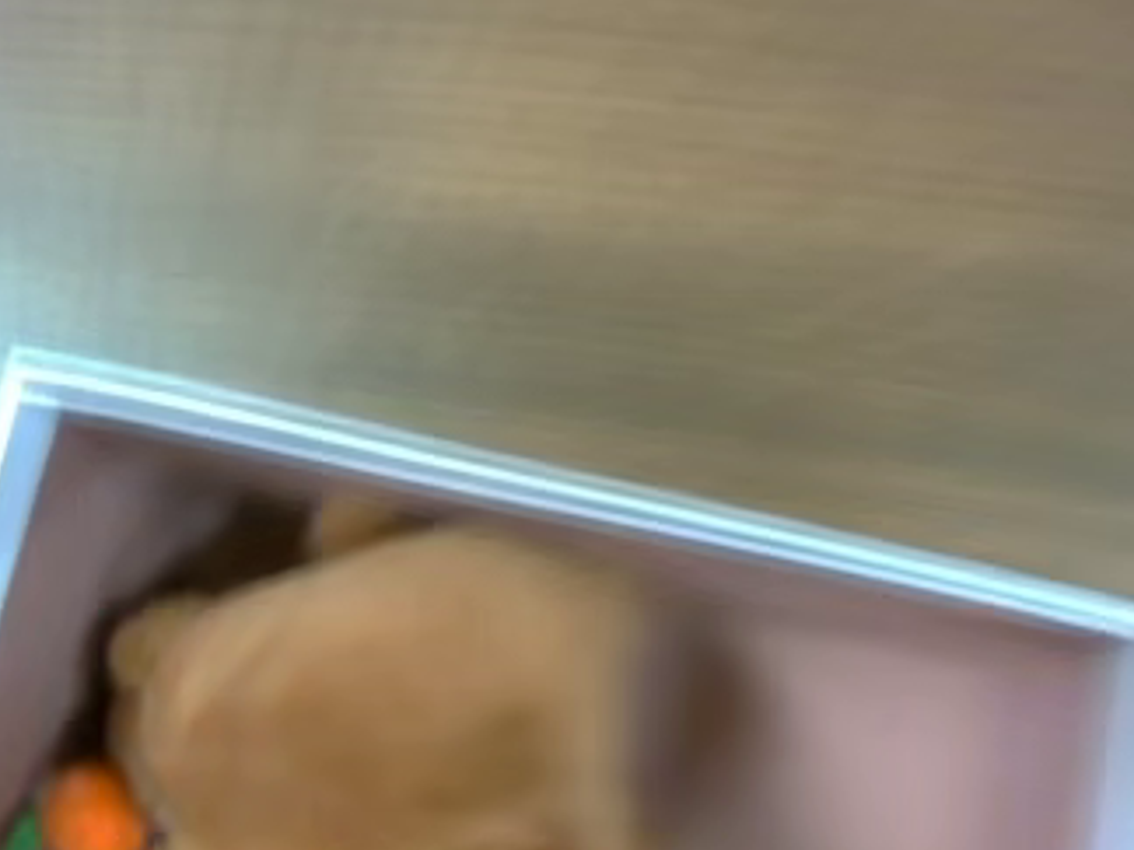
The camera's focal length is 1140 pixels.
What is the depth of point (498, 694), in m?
0.184
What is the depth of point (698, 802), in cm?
26.1
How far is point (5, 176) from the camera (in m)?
0.291
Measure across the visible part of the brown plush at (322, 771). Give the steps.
True span ≈ 9.3 cm
Edge pixels: (126, 769), (626, 776)
Span in the image = √((626 − 126)² + (776 − 769)²) = 500 px
